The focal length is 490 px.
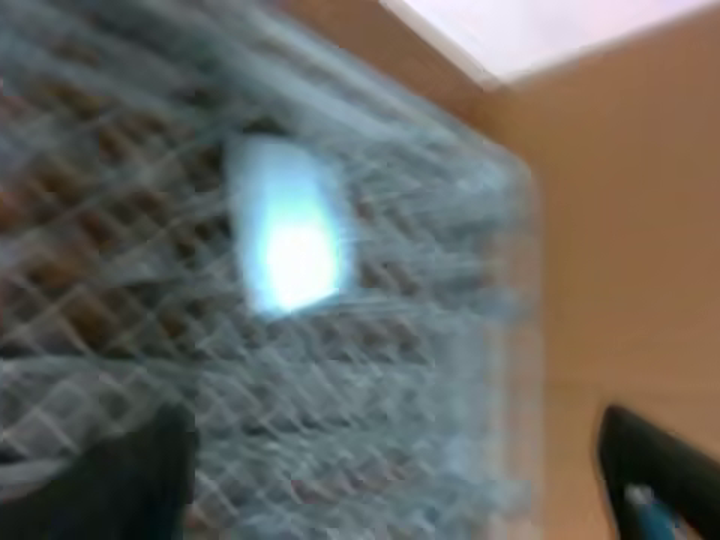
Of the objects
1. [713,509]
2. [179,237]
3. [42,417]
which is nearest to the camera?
[713,509]

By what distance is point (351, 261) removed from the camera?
17.26 inches

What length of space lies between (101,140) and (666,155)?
0.534m

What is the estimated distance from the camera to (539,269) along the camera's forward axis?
59.3 cm

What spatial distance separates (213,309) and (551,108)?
1.645 ft

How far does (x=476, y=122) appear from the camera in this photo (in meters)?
0.652

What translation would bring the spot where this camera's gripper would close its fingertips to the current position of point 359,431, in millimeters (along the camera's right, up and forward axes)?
(-4, -108, 336)

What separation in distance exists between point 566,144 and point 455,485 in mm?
421

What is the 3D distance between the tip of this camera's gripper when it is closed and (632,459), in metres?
0.044

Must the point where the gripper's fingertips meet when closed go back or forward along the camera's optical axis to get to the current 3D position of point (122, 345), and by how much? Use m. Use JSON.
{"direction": "forward", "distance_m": 0.208}

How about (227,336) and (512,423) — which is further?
(512,423)

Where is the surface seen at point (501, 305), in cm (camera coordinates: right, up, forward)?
(16.3, -4.0, 55.3)

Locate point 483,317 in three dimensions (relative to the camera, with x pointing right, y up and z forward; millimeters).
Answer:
(139, -53, 540)

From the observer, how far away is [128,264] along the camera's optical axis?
0.310m

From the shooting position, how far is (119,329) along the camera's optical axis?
303 mm

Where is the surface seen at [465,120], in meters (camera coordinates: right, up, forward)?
(0.140, 0.196, 0.633)

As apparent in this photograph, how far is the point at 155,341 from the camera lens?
0.316 m

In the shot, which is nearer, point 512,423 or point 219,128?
point 219,128

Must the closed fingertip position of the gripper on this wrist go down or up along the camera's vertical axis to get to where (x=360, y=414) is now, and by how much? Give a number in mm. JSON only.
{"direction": "down", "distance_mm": 94}

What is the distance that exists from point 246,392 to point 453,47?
0.488 metres

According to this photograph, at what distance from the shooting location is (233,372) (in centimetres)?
35.1

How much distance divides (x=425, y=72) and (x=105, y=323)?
0.452 m

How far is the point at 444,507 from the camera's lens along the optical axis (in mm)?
469

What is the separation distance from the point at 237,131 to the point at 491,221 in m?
0.331

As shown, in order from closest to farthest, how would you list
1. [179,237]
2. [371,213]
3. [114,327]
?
1. [114,327]
2. [179,237]
3. [371,213]

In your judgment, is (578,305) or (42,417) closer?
(42,417)

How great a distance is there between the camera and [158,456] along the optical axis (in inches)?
3.23
